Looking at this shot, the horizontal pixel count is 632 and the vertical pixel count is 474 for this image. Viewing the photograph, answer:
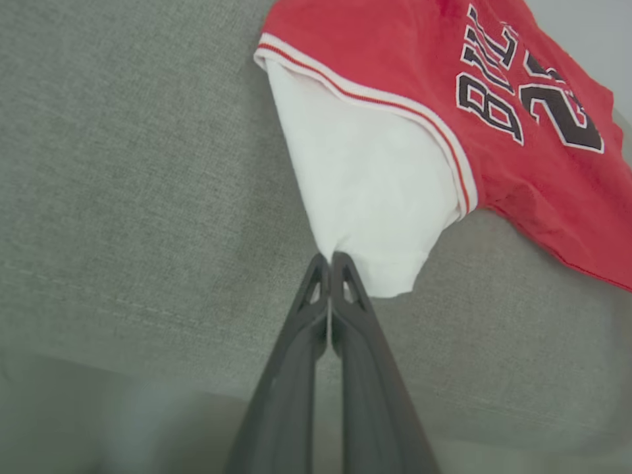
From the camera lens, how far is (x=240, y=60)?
15.9 centimetres

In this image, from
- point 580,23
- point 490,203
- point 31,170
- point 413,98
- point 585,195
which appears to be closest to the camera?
point 31,170

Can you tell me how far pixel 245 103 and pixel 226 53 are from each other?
0.026m

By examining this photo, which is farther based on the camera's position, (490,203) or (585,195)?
(585,195)

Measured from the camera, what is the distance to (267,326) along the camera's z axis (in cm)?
15.3

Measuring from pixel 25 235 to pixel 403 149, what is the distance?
170 mm

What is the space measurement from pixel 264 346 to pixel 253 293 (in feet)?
0.087

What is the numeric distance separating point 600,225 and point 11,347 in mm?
363

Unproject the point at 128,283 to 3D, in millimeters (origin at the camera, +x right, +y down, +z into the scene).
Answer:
(-80, 20, 135)

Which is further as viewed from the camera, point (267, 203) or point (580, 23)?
point (580, 23)

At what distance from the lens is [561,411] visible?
225mm

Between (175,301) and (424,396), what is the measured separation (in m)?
0.152

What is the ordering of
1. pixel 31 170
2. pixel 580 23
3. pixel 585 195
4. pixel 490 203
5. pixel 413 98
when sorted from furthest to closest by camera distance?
pixel 580 23 > pixel 585 195 > pixel 490 203 > pixel 413 98 > pixel 31 170

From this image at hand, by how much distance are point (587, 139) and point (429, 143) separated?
170 millimetres

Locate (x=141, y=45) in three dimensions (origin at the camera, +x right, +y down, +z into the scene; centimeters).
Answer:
(-7.8, -8.5, 14.3)

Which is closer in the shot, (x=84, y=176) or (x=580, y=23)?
(x=84, y=176)

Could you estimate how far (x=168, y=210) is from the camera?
0.141 m

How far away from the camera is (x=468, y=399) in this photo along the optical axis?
196 millimetres

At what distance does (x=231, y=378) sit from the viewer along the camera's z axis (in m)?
0.148

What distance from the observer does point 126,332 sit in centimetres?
13.6

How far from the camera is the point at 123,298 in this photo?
0.442 feet

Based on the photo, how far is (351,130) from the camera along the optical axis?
0.155m

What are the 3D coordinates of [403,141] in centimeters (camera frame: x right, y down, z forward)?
(4.5, -5.0, 16.4)
